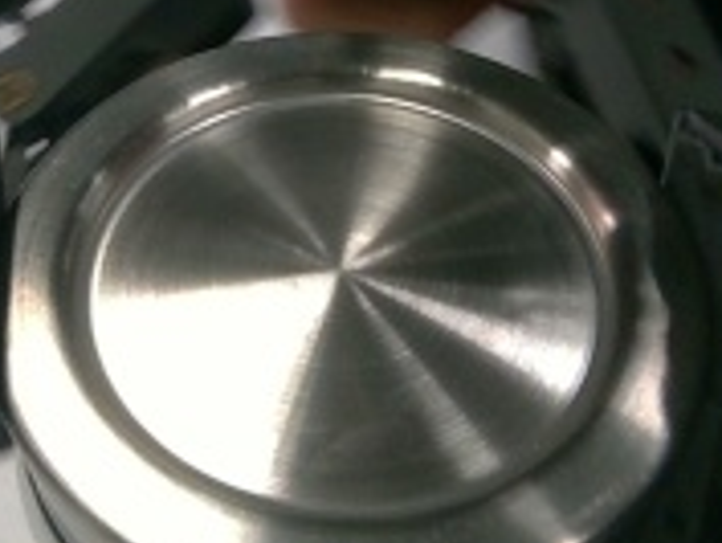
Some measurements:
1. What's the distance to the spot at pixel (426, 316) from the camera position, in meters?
~0.094 meters
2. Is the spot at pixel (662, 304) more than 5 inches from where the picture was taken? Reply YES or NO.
NO
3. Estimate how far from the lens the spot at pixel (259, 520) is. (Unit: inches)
~3.2 inches
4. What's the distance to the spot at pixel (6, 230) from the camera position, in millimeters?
~92 millimeters
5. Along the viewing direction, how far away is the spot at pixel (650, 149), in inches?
~4.6 inches
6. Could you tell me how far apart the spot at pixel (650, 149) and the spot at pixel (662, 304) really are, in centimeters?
~3.5 centimeters
